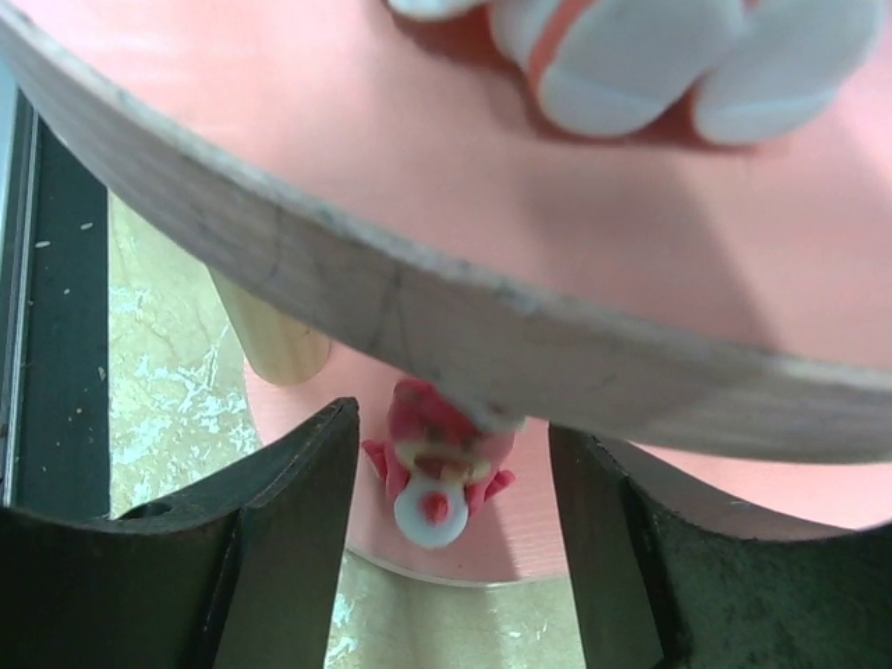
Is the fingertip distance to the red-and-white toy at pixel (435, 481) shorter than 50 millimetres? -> Yes.
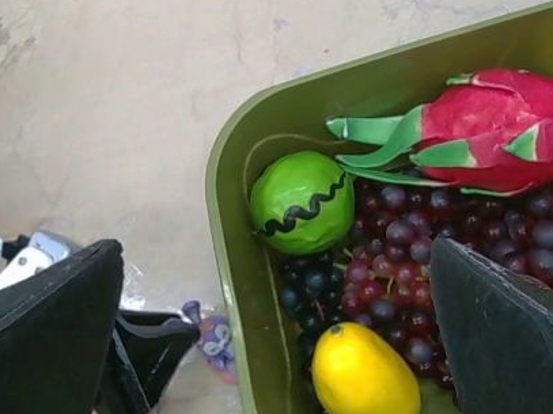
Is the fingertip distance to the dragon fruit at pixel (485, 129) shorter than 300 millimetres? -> Yes.
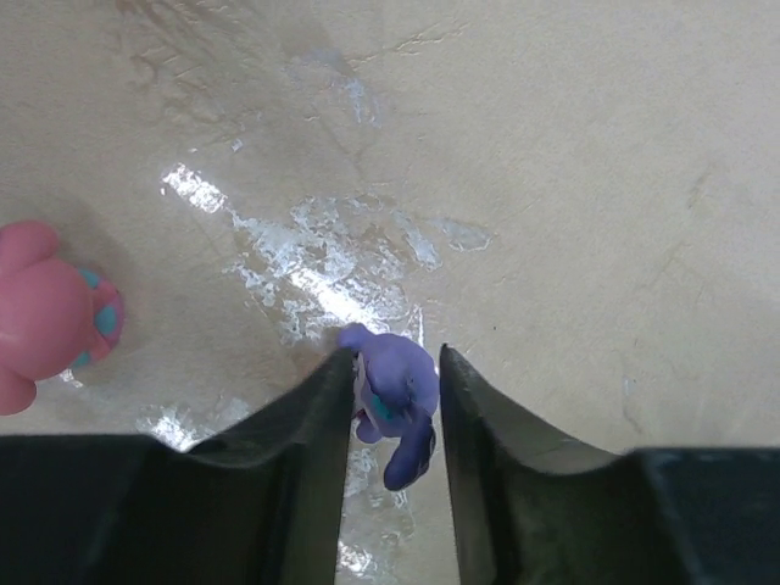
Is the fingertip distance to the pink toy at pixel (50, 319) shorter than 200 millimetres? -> Yes.
